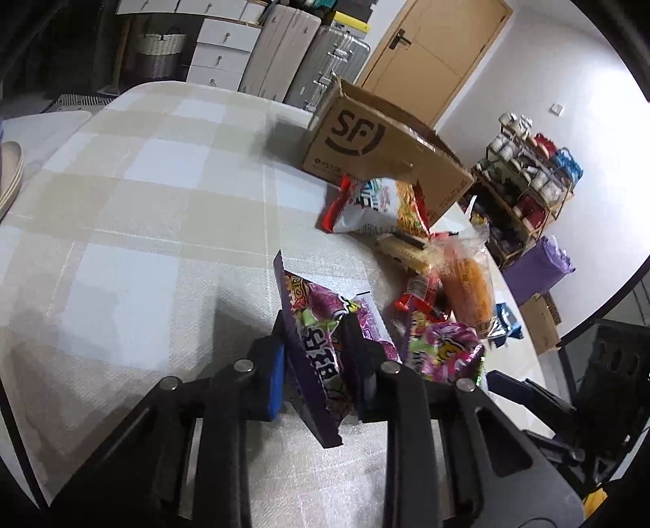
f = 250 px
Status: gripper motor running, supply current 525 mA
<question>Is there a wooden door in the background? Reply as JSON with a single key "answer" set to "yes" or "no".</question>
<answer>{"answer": "yes"}</answer>
<question>How far from the cluttered shelf @ (524, 175) is the point at (434, 213), in centimetres?</question>
<answer>Measured in 3D, the distance from the point at (434, 213) to the cluttered shelf @ (524, 175) is 166.0 centimeters.</answer>
<question>Is the separation between the open SF cardboard box @ (386, 150) and the camera under 18 centimeters?</question>
<answer>no</answer>
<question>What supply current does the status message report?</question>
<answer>525 mA</answer>
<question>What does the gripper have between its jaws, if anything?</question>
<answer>It has a shiny purple snack packet between its jaws.</answer>
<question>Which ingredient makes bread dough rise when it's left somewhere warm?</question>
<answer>Yeast</answer>
<question>Answer this for the image: the point at (283, 317) closer to the camera than the point at (447, 271)?</question>
<answer>yes</answer>
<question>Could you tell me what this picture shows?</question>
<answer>A black gripper reaches over a table with a checked cloth, where packaged snacks lie beside a cardboard box, with suitcases, a door and a shoe rack in the background.</answer>
<question>Range to the purple snack packet @ (313, 349), in centimetres?</question>
<answer>The camera sees the purple snack packet @ (313, 349) at a depth of 9.9 centimeters.</answer>
